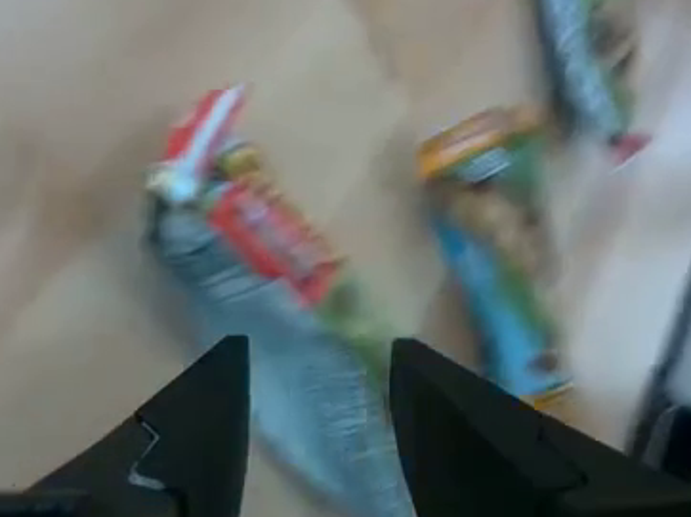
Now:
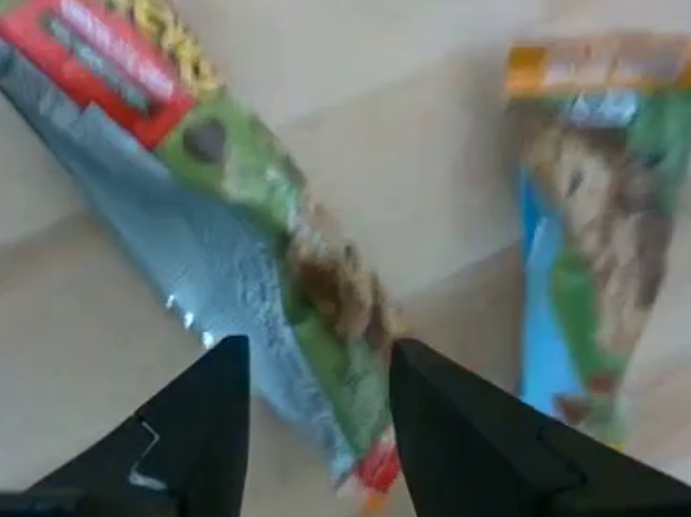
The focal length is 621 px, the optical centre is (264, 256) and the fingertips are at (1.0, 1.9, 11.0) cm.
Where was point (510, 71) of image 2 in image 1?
[422, 156]
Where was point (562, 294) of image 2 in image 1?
[514, 296]
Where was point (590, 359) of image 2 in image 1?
[542, 332]
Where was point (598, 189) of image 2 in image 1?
[506, 220]
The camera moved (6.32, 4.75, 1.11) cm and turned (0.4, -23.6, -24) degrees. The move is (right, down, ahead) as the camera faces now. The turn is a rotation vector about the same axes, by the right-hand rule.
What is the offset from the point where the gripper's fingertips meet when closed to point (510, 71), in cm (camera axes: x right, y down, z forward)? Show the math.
Same point in image 1: (422, 156)
Lens distortion: small
Corrected for the turn = (422, 156) rotated by (-0.4, 23.6, 24) degrees = (775, 289)
Parallax in x = 775 - 510 = 265 px
Pixels from centre = 775 - 264 = 511 px
Depth = (focal length * move right - pixels from centre * move ahead) / parallax = (621 * 6.32 - 511 * 1.11) / 265 = (3924.72 - 567.21) / 265 = 3357.51 / 265 = 12.7 cm
Right of the camera = (x - centre x) * depth / focal length = (510 - 264) * 12.7 / 621 = 5.0 cm
Down from the camera = (y - centre y) * depth / focal length = (71 - 256) * 12.7 / 621 = -3.8 cm
From the fingertips = (right, down, depth) - fingertips = (5.0, -3.8, 12.7) - (1.0, 1.9, 11.0) = (4.0, -5.7, 1.7) cm
Between the fingers? no
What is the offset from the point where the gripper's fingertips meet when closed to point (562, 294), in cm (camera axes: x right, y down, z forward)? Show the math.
Same point in image 1: (514, 296)
Lens distortion: small
Corrected for the turn = (514, 296) rotated by (-0.4, 23.6, 24) degrees = (829, 506)
Parallax in x = 829 - 562 = 267 px
Pixels from centre = 829 - 264 = 565 px
Depth = (focal length * move right - pixels from centre * move ahead) / parallax = (621 * 6.32 - 565 * 1.11) / 267 = (3924.72 - 627.15) / 267 = 3297.57 / 267 = 12.4 cm
Right of the camera = (x - centre x) * depth / focal length = (562 - 264) * 12.4 / 621 = 6.0 cm
Down from the camera = (y - centre y) * depth / focal length = (294 - 256) * 12.4 / 621 = 0.8 cm
From the fingertips = (right, down, depth) - fingertips = (6.0, 0.8, 12.4) - (1.0, 1.9, 11.0) = (5.0, -1.1, 1.4) cm
Between the fingers? no
